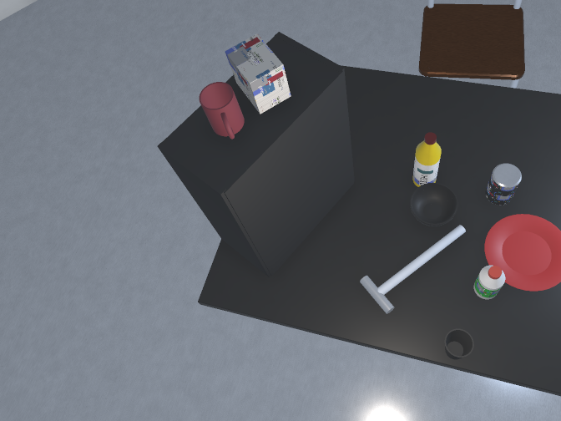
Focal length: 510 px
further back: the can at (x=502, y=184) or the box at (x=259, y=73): The can.
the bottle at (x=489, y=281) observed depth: 4 feet.
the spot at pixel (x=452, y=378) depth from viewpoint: 7 feet.
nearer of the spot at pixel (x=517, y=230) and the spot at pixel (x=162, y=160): The spot at pixel (x=517, y=230).
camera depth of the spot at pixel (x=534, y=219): 4 feet.
